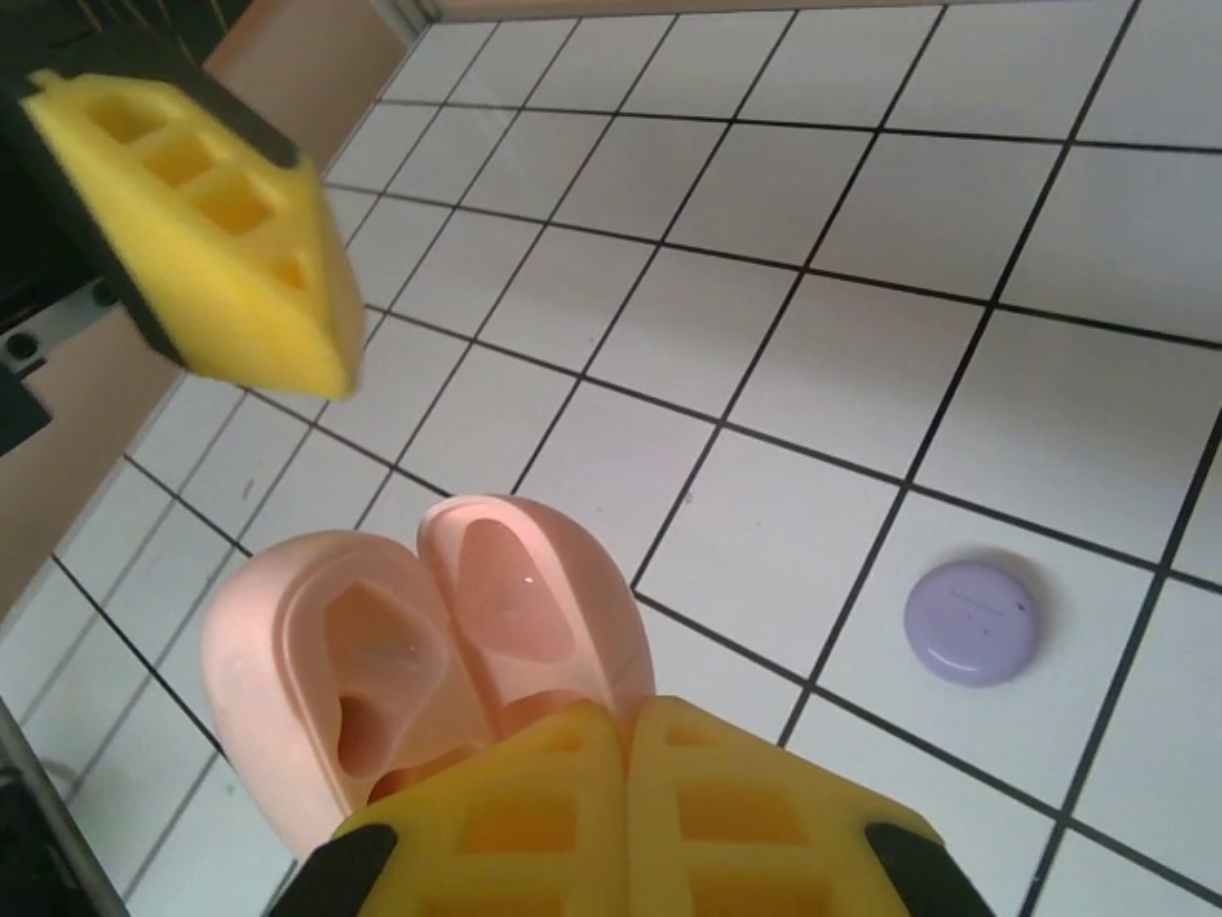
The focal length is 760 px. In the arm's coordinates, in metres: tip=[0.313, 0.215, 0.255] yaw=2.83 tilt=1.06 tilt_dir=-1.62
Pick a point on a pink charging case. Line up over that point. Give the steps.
Pink charging case: pixel (411, 660)
Going straight down, the gripper lands at: (896, 854)
Gap right in the image ≈ -0.020 m
Gap up in the image ≈ 0.008 m
Image right, in the arm's axes = (cos(yaw), sin(yaw)) = (cos(2.83), sin(2.83)) = (-0.952, 0.307)
Image up, in the arm's axes = (-sin(yaw), cos(yaw)) = (-0.307, -0.952)
Move = gap right × image right + gap up × image up = -0.020 × (-0.952, 0.307) + 0.008 × (-0.307, -0.952) = (0.017, -0.014) m
New position = tip + move = (0.313, 0.215) + (0.017, -0.014) = (0.330, 0.201) m
Distance to move = √(0.017² + (-0.014)²) = 0.022 m
Lined up already (within 0.02 m)? 0.022 ≥ 0.02, so no
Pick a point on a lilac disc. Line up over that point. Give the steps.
Lilac disc: pixel (970, 621)
Going straight down, the gripper lands at: (896, 854)
Gap right in the image ≈ 0.044 m
Gap up in the image ≈ 0.077 m
Image right, in the arm's axes = (cos(yaw), sin(yaw)) = (cos(2.83), sin(2.83)) = (-0.952, 0.307)
Image up, in the arm's axes = (-sin(yaw), cos(yaw)) = (-0.307, -0.952)
Move = gap right × image right + gap up × image up = 0.044 × (-0.952, 0.307) + 0.077 × (-0.307, -0.952) = (-0.066, -0.060) m
New position = tip + move = (0.313, 0.215) + (-0.066, -0.060) = (0.247, 0.155) m
Distance to move = √((-0.066)² + (-0.060)²) = 0.089 m
Lined up already (within 0.02 m)? 0.089 ≥ 0.02, so no
